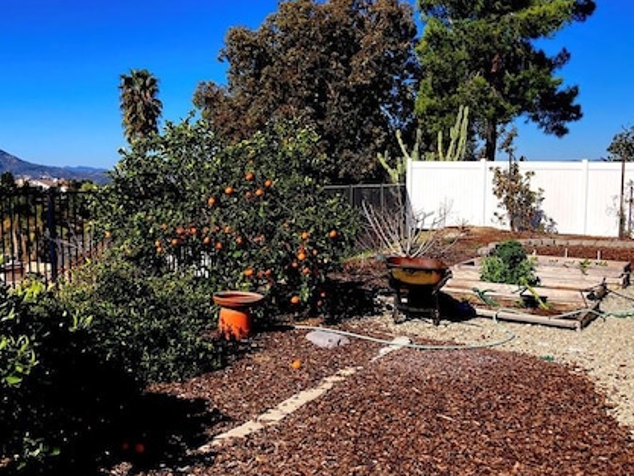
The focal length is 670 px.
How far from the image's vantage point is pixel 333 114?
1027 inches

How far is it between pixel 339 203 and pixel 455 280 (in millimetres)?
2845

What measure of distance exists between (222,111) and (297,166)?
20.1 metres

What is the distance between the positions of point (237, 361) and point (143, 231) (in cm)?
213

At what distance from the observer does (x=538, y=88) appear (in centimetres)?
2243

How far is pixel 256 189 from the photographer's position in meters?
7.68

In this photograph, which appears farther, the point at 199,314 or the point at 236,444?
the point at 199,314

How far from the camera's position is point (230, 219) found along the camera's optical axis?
7523mm

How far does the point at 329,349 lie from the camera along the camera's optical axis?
21.9 ft

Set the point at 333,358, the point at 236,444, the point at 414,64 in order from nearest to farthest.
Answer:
1. the point at 236,444
2. the point at 333,358
3. the point at 414,64

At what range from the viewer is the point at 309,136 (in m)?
8.31

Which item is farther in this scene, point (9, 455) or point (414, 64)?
point (414, 64)

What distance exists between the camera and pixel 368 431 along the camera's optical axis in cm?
437

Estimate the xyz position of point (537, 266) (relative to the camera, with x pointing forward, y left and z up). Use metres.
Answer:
(10.84, -3.54, -0.47)

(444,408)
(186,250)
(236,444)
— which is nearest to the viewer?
(236,444)

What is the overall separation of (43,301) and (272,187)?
445 cm

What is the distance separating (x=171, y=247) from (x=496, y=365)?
3.71 m

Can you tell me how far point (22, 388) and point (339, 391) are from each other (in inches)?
107

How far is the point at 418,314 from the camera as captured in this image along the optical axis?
8.38 meters

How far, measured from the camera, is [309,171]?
813cm

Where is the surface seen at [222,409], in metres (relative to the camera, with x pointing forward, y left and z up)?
(4.81, 0.69, -1.25)

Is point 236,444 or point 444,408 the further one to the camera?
point 444,408

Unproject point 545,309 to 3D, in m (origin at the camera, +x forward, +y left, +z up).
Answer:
(8.70, -2.95, -0.93)
